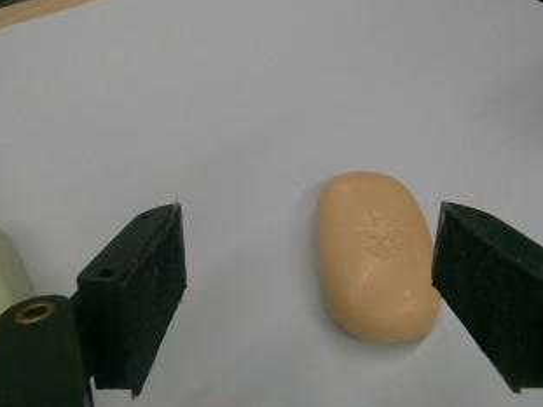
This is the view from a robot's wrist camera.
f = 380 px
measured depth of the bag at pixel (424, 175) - Not visible
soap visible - YES
